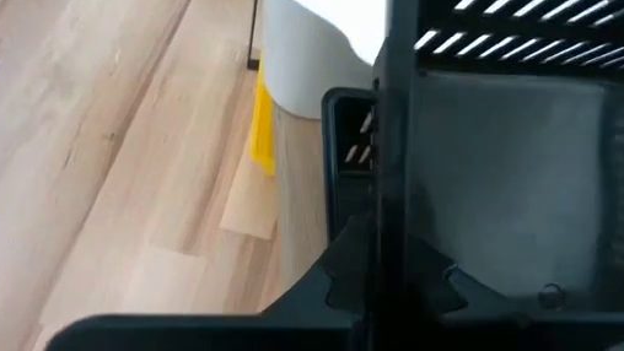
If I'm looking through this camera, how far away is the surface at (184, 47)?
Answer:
About 0.373 meters
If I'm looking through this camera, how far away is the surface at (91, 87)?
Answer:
About 0.342 meters
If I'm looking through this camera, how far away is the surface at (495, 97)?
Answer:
About 0.157 meters
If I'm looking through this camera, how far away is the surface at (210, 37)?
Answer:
About 0.382 meters
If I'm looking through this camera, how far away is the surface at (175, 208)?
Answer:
About 0.323 meters
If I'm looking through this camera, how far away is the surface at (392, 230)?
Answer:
About 0.074 meters
